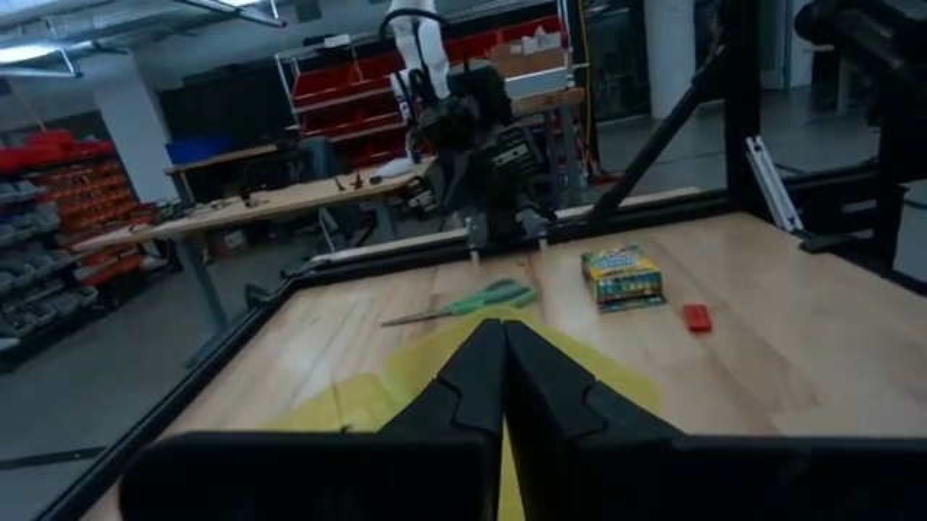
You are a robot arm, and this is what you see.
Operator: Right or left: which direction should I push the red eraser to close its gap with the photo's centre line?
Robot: left
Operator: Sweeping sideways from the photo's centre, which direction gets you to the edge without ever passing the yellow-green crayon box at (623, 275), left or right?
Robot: left
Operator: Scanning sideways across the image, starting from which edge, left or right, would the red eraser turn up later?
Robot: left
